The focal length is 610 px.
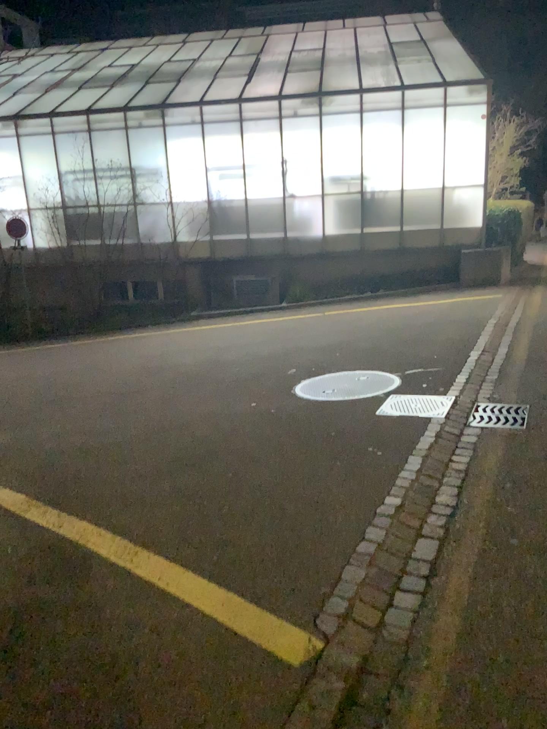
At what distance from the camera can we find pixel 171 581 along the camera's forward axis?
2.61 meters

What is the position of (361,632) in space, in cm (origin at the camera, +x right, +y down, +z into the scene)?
(33, 101, 224)

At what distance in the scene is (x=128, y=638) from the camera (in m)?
2.25

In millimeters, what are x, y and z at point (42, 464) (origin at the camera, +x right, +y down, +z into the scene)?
(-1629, 765, 4312)

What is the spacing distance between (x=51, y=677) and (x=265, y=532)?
1162mm

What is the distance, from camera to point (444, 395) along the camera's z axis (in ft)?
16.0

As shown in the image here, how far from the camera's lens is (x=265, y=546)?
282cm

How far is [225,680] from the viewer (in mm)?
2012

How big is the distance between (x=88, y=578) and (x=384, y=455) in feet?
6.26

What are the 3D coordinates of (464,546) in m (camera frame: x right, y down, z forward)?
(0.87, 0.87, 2.76)

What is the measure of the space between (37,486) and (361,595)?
2.35 meters

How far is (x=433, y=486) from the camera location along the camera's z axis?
335 centimetres

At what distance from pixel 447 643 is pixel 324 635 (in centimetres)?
43

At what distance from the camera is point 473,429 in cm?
419

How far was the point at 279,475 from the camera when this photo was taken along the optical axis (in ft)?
11.9

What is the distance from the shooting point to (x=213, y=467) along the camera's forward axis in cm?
389

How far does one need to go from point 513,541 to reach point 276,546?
108 centimetres
